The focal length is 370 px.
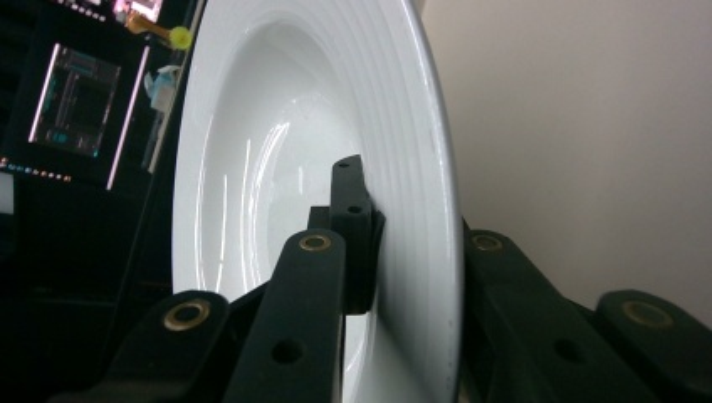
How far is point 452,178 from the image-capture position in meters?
0.07

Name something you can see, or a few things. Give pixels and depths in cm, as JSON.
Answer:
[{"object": "plate", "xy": [277, 168], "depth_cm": 18.5}]

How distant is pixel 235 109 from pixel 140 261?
1.10 meters

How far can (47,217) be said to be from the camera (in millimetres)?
1440

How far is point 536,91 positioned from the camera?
6.76 inches

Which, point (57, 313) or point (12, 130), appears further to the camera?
point (12, 130)

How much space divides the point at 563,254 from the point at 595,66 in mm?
80

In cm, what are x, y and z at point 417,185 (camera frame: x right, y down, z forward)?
(1.2, -0.3, 7.3)

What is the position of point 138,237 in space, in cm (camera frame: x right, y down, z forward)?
(-65.2, 10.7, 108.7)

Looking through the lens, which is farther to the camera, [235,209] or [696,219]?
[235,209]

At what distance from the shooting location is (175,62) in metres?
1.29

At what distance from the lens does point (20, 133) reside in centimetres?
138.5

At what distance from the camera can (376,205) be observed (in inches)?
3.51

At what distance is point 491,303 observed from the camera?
2.37 inches

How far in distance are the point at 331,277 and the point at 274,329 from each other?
0.049 feet

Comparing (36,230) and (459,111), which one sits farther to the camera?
(36,230)

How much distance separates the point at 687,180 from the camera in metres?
0.12

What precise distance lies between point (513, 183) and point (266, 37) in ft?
0.42
